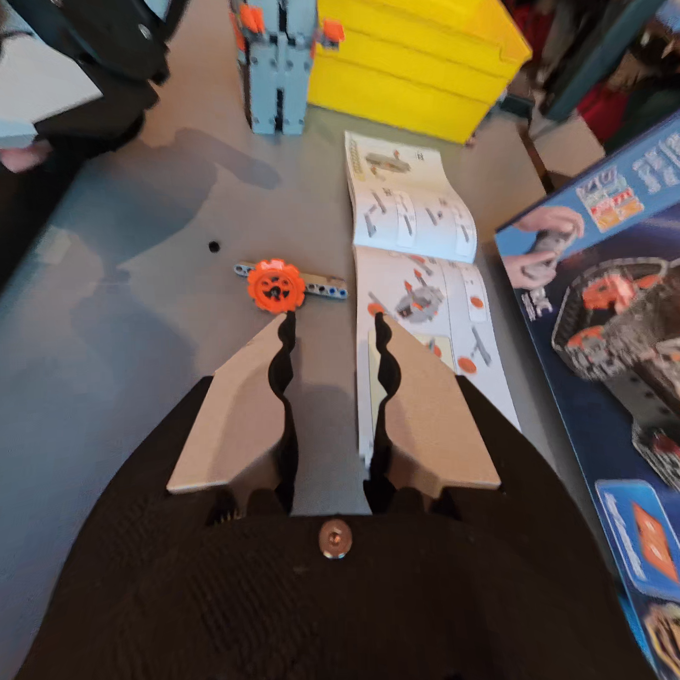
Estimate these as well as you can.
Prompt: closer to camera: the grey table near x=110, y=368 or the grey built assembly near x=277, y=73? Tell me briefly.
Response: Closer: the grey table

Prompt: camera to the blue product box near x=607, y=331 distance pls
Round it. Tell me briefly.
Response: 0.19 meters, roughly.

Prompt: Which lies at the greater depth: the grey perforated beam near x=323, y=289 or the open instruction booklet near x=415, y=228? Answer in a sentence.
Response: It's the open instruction booklet.

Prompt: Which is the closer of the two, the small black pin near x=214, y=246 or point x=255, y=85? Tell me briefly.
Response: the small black pin near x=214, y=246

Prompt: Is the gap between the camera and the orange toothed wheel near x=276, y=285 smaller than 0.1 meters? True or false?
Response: False

